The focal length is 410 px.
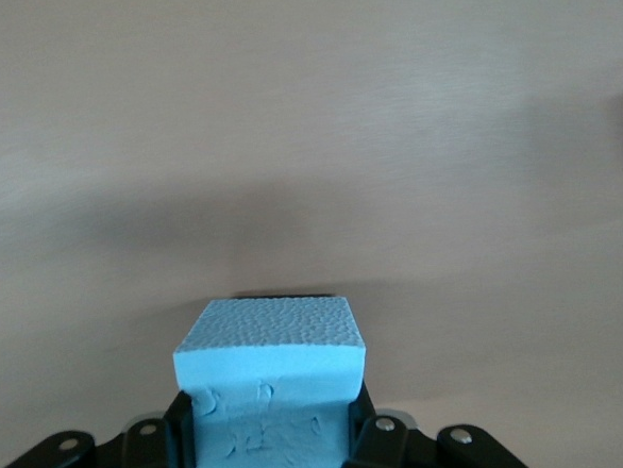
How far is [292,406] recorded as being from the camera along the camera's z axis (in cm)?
13.1

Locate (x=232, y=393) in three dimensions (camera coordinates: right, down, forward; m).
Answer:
(-0.025, 0.051, 0.129)

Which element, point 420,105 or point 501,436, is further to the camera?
point 501,436

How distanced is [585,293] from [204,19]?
21.5 cm

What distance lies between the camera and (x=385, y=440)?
107 millimetres

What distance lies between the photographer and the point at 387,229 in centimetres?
19.0

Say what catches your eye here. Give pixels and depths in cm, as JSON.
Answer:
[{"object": "light blue foam cube", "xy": [268, 390], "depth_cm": 13.0}]

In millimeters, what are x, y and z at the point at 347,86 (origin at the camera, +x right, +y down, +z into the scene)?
(15, -64, 179)

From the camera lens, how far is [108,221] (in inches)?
7.24

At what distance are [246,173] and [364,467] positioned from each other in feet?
0.423

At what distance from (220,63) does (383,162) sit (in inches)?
3.25

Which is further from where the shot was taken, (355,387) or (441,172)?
(441,172)

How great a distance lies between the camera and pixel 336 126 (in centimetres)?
18.2

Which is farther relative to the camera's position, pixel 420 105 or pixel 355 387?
pixel 420 105

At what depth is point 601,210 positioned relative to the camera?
7.58 inches

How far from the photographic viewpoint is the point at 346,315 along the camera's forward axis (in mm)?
158

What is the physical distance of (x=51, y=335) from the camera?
191 mm

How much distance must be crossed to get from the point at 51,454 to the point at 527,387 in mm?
204
